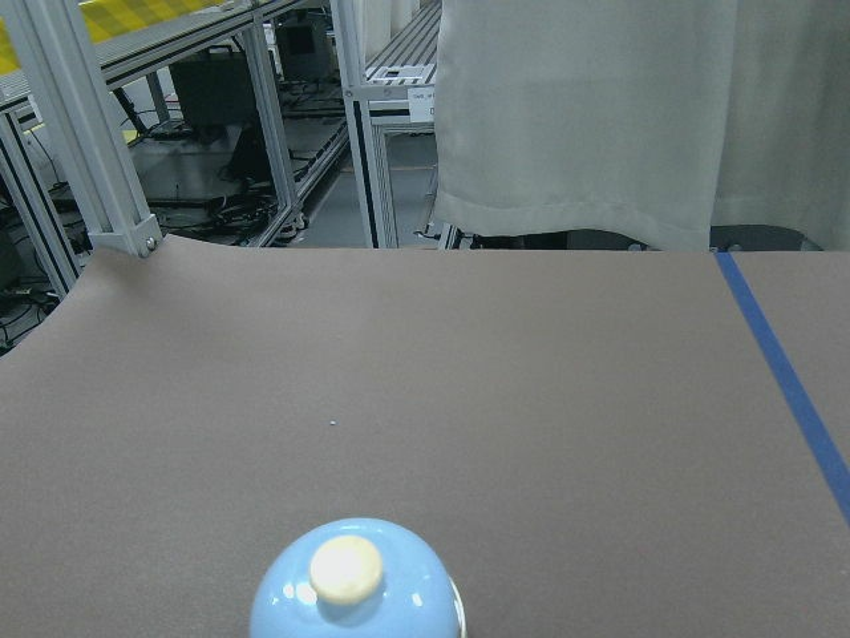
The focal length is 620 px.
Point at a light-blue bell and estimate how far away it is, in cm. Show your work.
Pixel: (359, 577)
Edge pixels: (264, 578), (449, 578)
Size in the image = 449 - 264 = 185 px
True size: about 5.4 cm
Depth = focal length * true size / size in the image = 620 * 5.4 / 185 = 18.1 cm
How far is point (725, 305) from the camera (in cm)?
33.6
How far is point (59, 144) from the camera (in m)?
0.374
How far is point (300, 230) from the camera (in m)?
2.451
